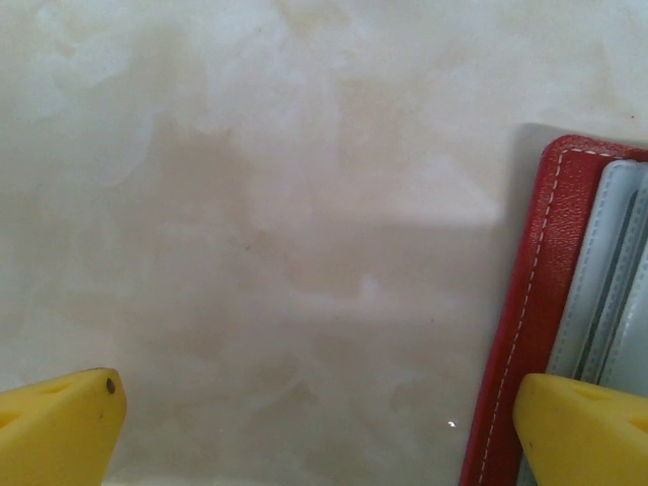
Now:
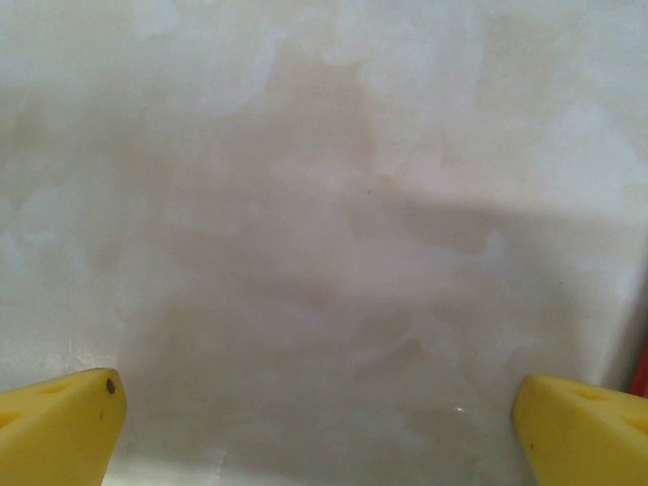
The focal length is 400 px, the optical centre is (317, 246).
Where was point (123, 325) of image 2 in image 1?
hidden
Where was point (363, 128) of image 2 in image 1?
[238, 188]
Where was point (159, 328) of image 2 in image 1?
hidden
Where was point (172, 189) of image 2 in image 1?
[68, 257]
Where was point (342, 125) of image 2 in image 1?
[219, 187]
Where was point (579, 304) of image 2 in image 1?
[452, 337]
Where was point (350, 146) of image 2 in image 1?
[228, 206]
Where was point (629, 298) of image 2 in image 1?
[496, 328]
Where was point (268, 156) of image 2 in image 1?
[154, 221]
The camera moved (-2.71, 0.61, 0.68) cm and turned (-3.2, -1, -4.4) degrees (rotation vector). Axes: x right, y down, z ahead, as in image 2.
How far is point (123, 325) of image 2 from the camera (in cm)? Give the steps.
Same point in image 1: hidden, so can't triangulate
Estimated depth ~ 9.9 cm
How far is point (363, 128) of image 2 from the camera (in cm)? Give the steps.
Same point in image 1: (238, 188)
Lens distortion: small
With the camera's turn undone = (238, 188) rotated by (3.2, 1, 4.4) degrees = (250, 160)
Parallax in x = 250 - 363 = -113 px
Pixels from centre = 250 - 317 = -67 px
Depth = (focal length * move right - pixels from centre * move ahead) / parallax = (400 * (-2.71) - (-67) * 0.68) / (-113) = (-1084 - (-45.56)) / (-113) = -1038.44 / (-113) = 9.2 cm
